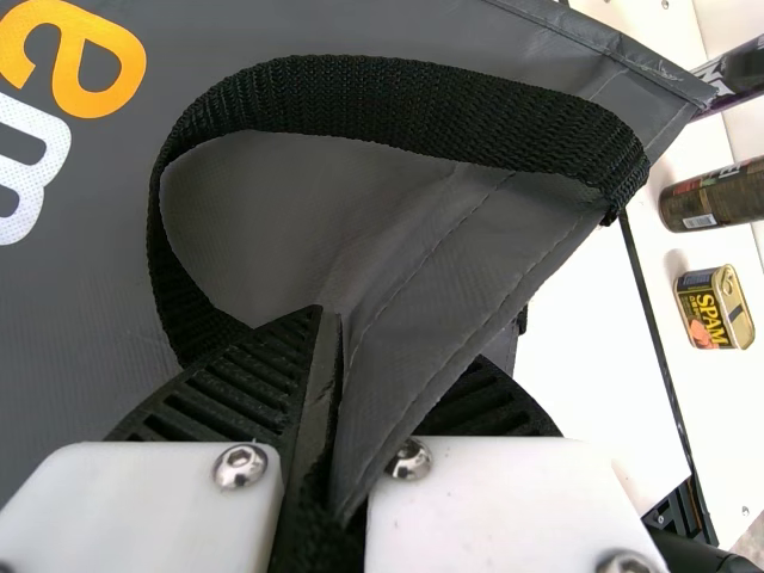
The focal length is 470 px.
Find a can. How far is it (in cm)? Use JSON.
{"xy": [712, 303], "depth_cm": 52.5}
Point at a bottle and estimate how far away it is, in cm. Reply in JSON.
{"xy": [722, 197], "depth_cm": 49.4}
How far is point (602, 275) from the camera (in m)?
0.493
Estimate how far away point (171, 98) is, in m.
0.248
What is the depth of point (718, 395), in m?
0.584
